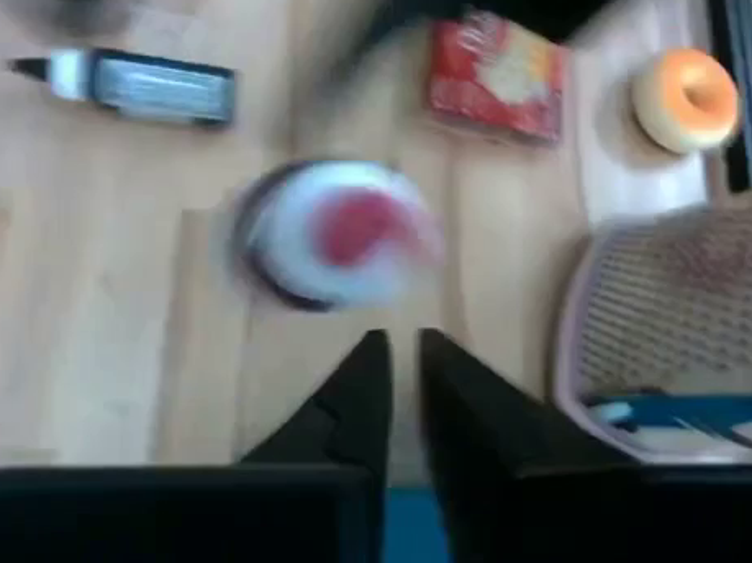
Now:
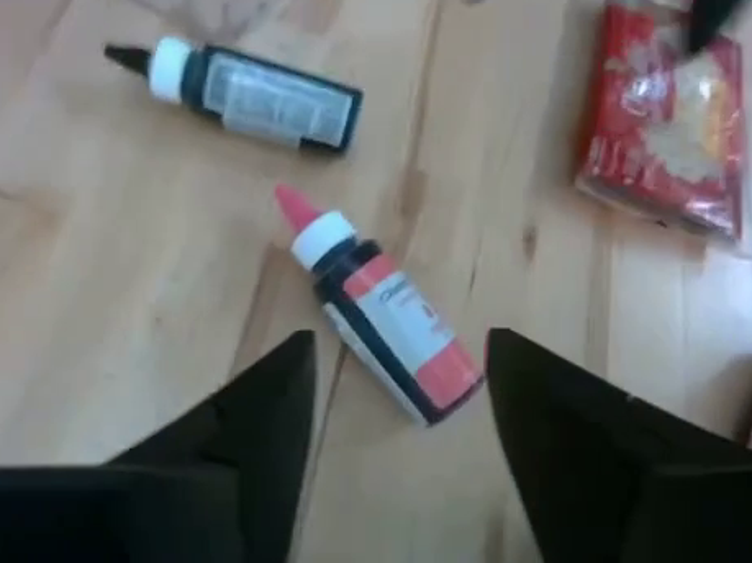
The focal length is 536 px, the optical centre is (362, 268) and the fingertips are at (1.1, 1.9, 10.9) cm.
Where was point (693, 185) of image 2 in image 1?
[521, 106]
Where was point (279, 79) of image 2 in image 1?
[161, 71]
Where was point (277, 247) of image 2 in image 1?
[188, 210]
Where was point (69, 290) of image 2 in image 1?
[28, 271]
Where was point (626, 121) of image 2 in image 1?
[462, 58]
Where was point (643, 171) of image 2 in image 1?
[477, 100]
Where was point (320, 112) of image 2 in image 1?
[202, 94]
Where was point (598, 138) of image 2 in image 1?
[439, 78]
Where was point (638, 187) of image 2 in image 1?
[474, 115]
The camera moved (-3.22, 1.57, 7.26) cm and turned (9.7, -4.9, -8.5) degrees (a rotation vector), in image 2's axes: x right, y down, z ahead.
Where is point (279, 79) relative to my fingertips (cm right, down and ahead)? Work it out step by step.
In image 1: (161, 71)
Lens distortion: small
Without the rotation = (161, 71) rotated by (-9.7, 4.9, 8.5) degrees = (242, 150)
Disparity in y = 150 - 79 = 71 px
Pixels from centre = 150 - 268 = -118 px
Depth = (focal length * move down - pixels from centre * move ahead) / disparity = (536 * 1.57 - (-118) * 7.26) / 71 = (841.52 - (-856.68)) / 71 = 1698.2 / 71 = 23.9 cm
Right of the camera = (x - centre x) * depth / focal length = (279 - 362) * 23.9 / 536 = -3.7 cm
Down from the camera = (y - centre y) * depth / focal length = (79 - 268) * 23.9 / 536 = -8.4 cm
Offset = (right, down, depth) - fingertips = (-3.7, -8.4, 23.9) - (1.1, 1.9, 10.9) = (-4.8, -10.3, 13.0) cm
Between the fingers? no
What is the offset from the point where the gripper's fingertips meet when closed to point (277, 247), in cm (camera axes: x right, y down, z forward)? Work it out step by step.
In image 1: (188, 210)
Lens distortion: small
Without the rotation = (188, 210) rotated by (-9.7, 4.9, 8.5) degrees = (242, 280)
Disparity in x = 242 - 277 = -35 px
Pixels from centre = 242 - 362 = -120 px
Depth = (focal length * move right - pixels from centre * move ahead) / disparity = (536 * (-3.22) - (-120) * 7.26) / (-35) = (-1725.92 - (-871.2)) / (-35) = -854.72 / (-35) = 24.4 cm
Right of the camera = (x - centre x) * depth / focal length = (277 - 362) * 24.4 / 536 = -3.9 cm
Down from the camera = (y - centre y) * depth / focal length = (247 - 268) * 24.4 / 536 = -1.0 cm
Offset = (right, down, depth) - fingertips = (-3.9, -1.0, 24.4) - (1.1, 1.9, 10.9) = (-5.0, -2.9, 13.5) cm
Between the fingers? no
